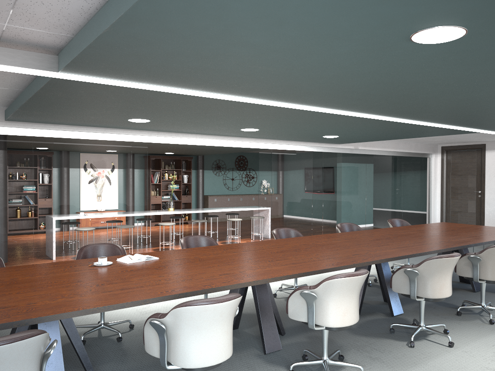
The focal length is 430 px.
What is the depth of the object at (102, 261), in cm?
323.8
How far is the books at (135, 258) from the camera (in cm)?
344.7
